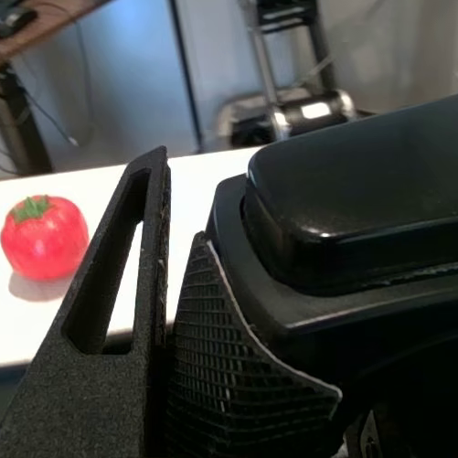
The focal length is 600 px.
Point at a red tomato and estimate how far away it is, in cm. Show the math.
Location: (44, 236)
Endpoints: (44, 194), (44, 282)
Apparent size = 282 − 194 = 88 px
Physical size ≈ 7.8 cm
Depth = focal length × physical size ÷ apparent size = 600 × 7.8 ÷ 88 = 53.2 cm
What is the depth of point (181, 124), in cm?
199.9
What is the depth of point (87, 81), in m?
1.915
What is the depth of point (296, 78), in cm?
151.8
